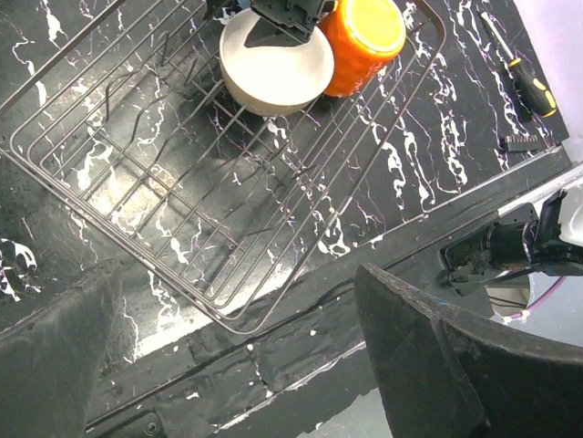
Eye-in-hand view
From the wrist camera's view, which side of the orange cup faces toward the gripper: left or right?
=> Left.
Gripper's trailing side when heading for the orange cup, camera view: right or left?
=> Left.
